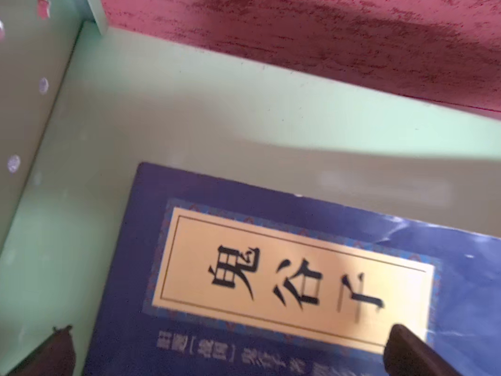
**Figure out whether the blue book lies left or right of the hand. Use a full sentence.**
With respect to the fingers, the blue book is located on the right.

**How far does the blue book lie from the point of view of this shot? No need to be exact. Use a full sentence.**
The z-distance from the camera to the blue book is 10 centimeters.

